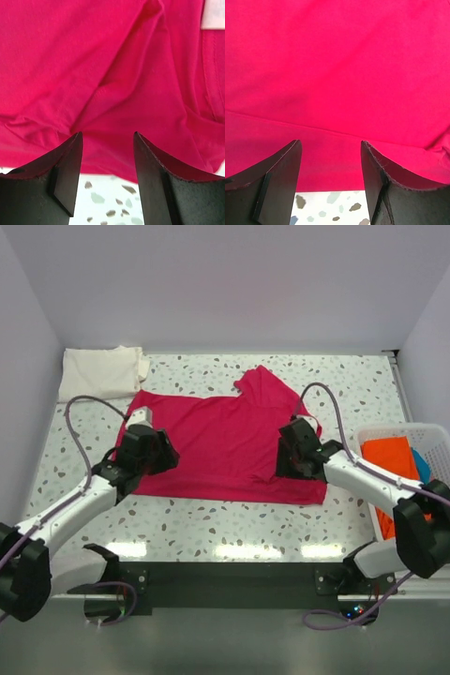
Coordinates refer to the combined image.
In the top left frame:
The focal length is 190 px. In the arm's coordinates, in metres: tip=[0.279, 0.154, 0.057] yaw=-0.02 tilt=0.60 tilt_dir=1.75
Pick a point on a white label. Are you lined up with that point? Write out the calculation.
White label: at (220, 13)
Going straight down, the gripper lands at: (113, 122)
Offset right in the picture ≈ 0.085 m
Offset up in the picture ≈ 0.096 m
Picture right, in the arm's axes = (cos(yaw), sin(yaw)) = (cos(-0.02), sin(-0.02)) = (1.000, -0.020)
Picture up, in the arm's axes = (-sin(yaw), cos(yaw)) = (0.020, 1.000)
Move = offset right × picture right + offset up × picture up = 0.085 × (1.000, -0.020) + 0.096 × (0.020, 1.000) = (0.087, 0.094) m
Goal = tip + move = (0.279, 0.154) + (0.087, 0.094) = (0.366, 0.248) m
Distance to move = √(0.087² + 0.094²) = 0.128 m
Lined up (within 0.02 m)? 0.128 ≥ 0.02, so no
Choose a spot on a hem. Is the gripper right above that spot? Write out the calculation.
Hem: at (222, 75)
Going straight down, the gripper lands at: (113, 122)
Offset right in the picture ≈ 0.097 m
Offset up in the picture ≈ 0.048 m
Picture right, in the arm's axes = (cos(yaw), sin(yaw)) = (cos(-0.02), sin(-0.02)) = (1.000, -0.020)
Picture up, in the arm's axes = (-sin(yaw), cos(yaw)) = (0.020, 1.000)
Move = offset right × picture right + offset up × picture up = 0.097 × (1.000, -0.020) + 0.048 × (0.020, 1.000) = (0.098, 0.046) m
Goal = tip + move = (0.279, 0.154) + (0.098, 0.046) = (0.377, 0.200) m
Distance to move = √(0.098² + 0.046²) = 0.108 m
Lined up (within 0.02 m)? 0.108 ≥ 0.02, so no
